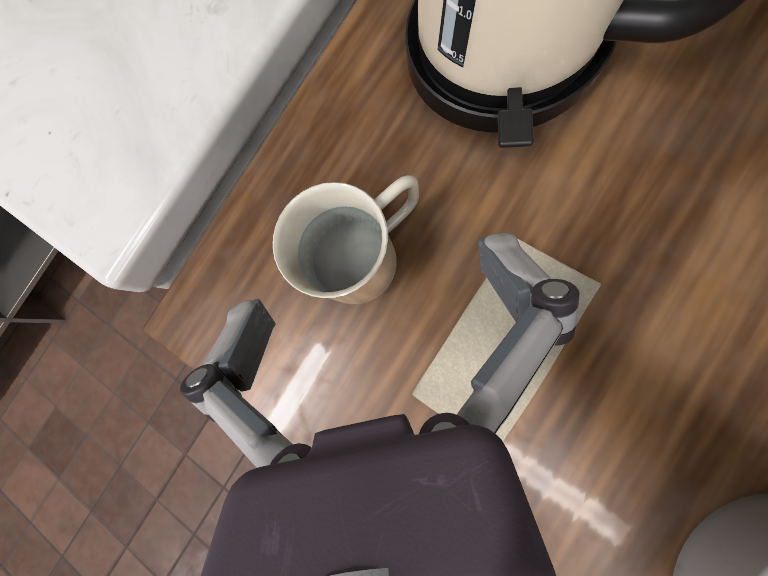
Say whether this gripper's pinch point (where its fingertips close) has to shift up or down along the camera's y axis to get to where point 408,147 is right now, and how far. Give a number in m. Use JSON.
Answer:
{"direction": "up", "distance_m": 0.132}

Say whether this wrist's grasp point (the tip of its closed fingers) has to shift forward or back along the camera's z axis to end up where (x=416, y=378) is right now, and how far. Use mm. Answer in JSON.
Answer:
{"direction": "forward", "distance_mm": 133}

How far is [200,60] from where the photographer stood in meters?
0.340

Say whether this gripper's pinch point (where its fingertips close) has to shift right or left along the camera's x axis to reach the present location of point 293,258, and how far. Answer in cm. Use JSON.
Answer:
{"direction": "left", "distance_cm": 6.2}

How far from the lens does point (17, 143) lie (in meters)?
0.362

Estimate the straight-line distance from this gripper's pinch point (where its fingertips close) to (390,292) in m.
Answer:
0.147

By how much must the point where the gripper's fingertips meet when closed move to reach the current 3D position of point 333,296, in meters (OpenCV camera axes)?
(-0.027, 0.008, 0.069)

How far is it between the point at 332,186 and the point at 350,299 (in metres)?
0.083

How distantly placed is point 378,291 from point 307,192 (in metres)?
0.095

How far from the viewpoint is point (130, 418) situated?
3.999 ft

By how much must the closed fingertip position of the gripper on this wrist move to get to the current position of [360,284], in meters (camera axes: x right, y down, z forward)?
(-0.009, 0.000, 0.068)

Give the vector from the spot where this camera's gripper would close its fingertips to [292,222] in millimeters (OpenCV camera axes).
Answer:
(-61, -45, 93)

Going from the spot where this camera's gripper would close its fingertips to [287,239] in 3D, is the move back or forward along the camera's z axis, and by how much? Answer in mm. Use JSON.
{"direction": "forward", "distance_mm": 94}

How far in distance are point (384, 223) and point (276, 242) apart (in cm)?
7.6

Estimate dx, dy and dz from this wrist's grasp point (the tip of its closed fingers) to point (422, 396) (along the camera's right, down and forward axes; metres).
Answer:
(0.038, 0.093, 0.127)

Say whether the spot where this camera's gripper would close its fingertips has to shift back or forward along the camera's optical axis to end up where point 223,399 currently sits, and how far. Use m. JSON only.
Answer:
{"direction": "back", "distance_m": 0.041}

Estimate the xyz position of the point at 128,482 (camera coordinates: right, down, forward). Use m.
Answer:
(-0.989, 0.753, 1.185)

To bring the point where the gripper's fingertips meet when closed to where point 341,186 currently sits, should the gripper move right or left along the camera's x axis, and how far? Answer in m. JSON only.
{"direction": "left", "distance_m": 0.023}

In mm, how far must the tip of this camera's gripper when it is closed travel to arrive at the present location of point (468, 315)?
155

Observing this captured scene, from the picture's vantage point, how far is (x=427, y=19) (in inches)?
9.36
